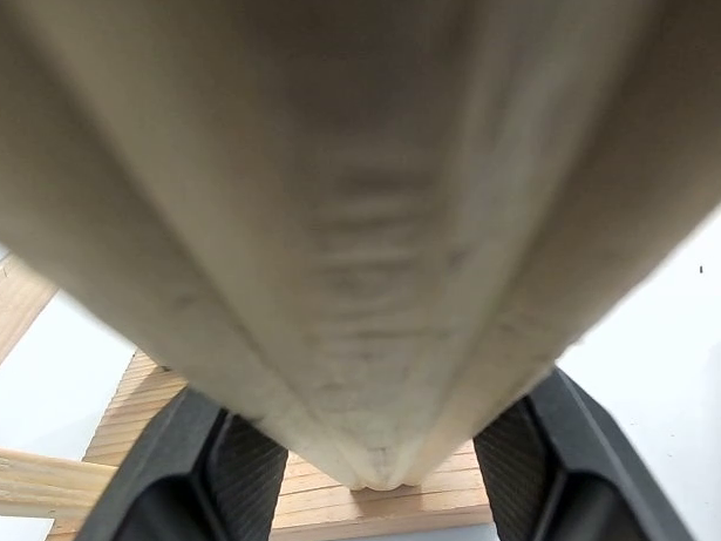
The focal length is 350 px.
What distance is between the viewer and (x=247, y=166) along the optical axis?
0.036m

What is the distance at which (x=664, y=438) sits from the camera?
165mm

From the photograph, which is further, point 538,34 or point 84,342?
point 84,342

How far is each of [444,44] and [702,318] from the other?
10.54 inches

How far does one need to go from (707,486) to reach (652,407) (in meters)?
0.039

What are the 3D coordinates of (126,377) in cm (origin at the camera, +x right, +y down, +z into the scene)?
(-16.9, 7.7, 25.9)

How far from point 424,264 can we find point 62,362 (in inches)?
13.76

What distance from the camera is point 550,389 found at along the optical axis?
0.200 ft

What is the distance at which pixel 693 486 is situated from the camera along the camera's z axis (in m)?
0.148

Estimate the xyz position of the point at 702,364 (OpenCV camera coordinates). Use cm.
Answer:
(18.8, 5.2, 18.7)

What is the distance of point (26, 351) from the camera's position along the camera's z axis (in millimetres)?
299

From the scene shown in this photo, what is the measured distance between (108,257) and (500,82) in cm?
4.4

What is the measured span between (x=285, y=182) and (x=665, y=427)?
0.225m

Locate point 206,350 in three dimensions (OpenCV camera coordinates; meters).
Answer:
(-0.021, 0.011, 0.050)

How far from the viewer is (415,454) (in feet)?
0.238

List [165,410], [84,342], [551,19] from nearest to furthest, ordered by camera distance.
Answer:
[551,19], [165,410], [84,342]

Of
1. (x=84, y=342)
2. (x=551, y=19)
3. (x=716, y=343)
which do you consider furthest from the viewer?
(x=84, y=342)

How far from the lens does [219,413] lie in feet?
0.195

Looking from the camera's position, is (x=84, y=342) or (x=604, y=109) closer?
(x=604, y=109)

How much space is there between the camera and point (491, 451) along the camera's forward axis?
0.224 feet

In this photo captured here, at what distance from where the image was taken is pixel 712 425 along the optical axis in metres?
0.164

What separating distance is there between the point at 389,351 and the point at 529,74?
0.035 m

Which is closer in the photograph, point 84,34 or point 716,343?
point 84,34
